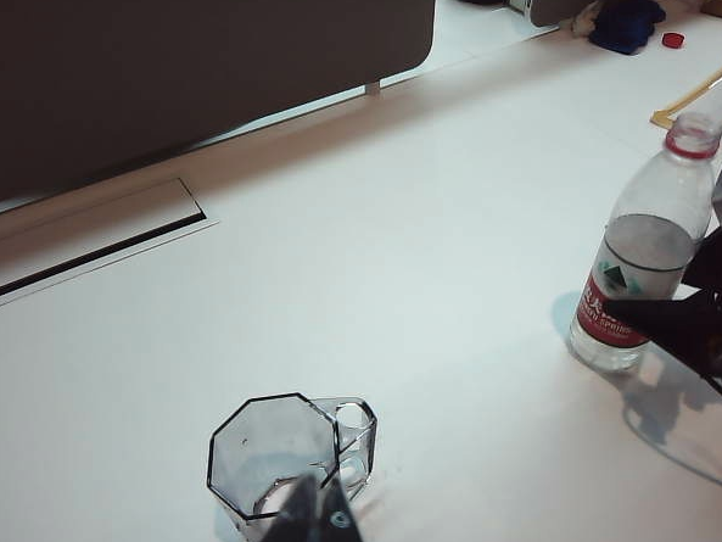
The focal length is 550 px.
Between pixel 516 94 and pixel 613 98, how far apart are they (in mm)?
139

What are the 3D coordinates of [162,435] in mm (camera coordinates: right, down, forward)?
(-162, 134, 456)

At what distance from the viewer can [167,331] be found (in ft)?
1.74

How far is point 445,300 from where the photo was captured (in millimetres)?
546

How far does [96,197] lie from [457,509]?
544 millimetres

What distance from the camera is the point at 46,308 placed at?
1.827ft

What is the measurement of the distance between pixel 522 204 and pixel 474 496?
1.174 feet

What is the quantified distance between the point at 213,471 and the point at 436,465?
0.588ft

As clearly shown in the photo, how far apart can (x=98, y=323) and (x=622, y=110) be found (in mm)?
726

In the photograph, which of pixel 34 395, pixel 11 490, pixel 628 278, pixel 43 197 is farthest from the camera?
pixel 43 197

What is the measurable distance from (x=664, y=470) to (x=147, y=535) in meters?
0.39

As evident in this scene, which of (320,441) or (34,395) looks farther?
(34,395)

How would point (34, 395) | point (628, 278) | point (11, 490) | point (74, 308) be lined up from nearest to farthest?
point (628, 278)
point (11, 490)
point (34, 395)
point (74, 308)

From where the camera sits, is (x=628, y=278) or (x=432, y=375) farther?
(x=432, y=375)

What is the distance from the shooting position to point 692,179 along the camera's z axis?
35.6cm

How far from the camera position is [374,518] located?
0.40m

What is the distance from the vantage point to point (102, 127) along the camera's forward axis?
64.6cm

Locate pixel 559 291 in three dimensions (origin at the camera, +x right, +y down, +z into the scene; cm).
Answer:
(19.9, 2.1, 54.9)

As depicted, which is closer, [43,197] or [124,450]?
[124,450]

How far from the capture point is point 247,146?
748mm

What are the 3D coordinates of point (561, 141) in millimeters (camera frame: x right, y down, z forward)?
(267, -172, 733)

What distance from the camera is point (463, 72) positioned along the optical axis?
877 millimetres

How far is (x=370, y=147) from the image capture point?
0.74 m
